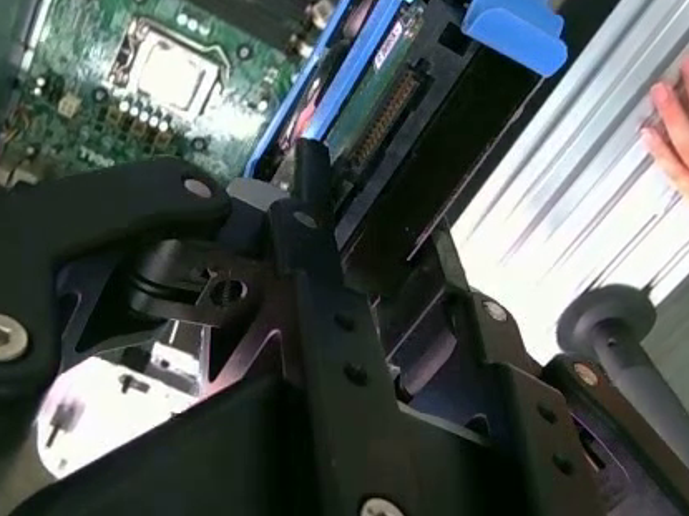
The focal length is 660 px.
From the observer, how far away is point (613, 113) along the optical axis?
0.474 m

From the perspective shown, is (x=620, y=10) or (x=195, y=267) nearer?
(x=195, y=267)

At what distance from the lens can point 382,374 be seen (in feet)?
0.286

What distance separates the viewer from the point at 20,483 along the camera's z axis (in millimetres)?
66

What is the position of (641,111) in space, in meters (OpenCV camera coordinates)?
(0.211, -0.104, 0.474)

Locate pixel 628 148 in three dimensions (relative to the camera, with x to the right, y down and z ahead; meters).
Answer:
(0.207, -0.080, 0.488)

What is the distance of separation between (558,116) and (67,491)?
468 millimetres

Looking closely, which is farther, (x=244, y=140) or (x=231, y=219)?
(x=244, y=140)

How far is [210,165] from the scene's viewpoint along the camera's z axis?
471mm

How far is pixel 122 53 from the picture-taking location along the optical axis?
42.5 centimetres

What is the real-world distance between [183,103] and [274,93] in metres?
0.062

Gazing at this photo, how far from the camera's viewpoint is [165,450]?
0.069m

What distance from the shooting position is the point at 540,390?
0.102 meters

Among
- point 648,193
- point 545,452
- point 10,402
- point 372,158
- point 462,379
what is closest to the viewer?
point 10,402

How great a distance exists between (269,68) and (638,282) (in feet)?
1.129

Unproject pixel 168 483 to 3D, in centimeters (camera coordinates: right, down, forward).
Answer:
(-1.8, 2.3, 6.6)

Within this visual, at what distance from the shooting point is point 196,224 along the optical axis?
104 millimetres

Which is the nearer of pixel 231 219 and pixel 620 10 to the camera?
pixel 231 219

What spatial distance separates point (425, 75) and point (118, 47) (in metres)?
0.356

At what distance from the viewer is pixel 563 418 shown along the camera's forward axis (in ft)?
0.322

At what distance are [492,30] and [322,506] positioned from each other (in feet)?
0.291

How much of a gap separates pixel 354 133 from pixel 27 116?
39.0 cm

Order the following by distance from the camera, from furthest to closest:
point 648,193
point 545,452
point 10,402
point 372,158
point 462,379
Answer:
point 648,193
point 372,158
point 462,379
point 545,452
point 10,402
